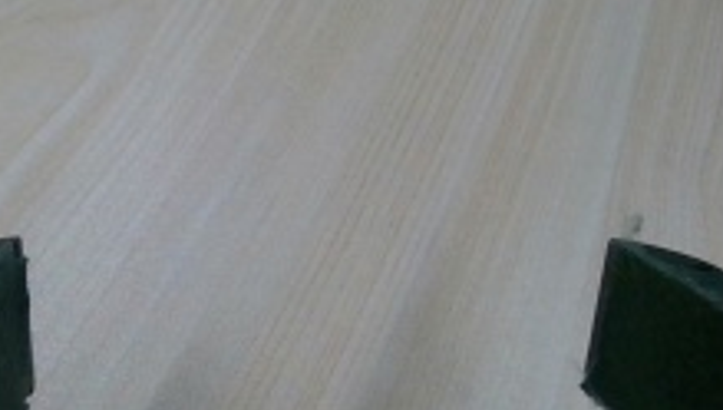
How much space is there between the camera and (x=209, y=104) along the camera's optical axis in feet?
0.558

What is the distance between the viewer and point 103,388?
126 mm

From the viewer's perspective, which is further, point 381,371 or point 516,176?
point 516,176

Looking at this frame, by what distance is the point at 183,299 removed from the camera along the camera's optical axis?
140 millimetres

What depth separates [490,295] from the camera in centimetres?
15.6

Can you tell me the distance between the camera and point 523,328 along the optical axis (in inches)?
6.02

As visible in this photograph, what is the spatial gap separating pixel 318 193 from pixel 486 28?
0.251ft

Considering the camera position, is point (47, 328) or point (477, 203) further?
point (477, 203)

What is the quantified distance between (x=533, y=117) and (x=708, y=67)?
0.058m

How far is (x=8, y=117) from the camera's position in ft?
0.511

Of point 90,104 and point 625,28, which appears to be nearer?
point 90,104

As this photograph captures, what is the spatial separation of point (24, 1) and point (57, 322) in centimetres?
9.3

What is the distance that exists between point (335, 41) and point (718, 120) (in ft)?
0.330

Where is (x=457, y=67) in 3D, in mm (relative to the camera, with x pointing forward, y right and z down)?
(194, 24, -35)

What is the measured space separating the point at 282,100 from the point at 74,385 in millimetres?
84

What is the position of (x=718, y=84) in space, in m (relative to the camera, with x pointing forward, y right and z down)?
(0.210, 0.094, -0.032)

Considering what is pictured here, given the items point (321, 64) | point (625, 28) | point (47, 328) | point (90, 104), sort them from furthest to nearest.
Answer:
point (625, 28) > point (321, 64) > point (90, 104) > point (47, 328)

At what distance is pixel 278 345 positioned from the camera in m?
0.139

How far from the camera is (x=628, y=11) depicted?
0.727 ft

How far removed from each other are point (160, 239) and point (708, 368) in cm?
10.2

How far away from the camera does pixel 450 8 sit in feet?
0.681

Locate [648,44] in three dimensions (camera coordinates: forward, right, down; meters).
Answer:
(0.214, 0.078, -0.044)

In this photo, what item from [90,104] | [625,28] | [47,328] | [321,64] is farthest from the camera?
[625,28]
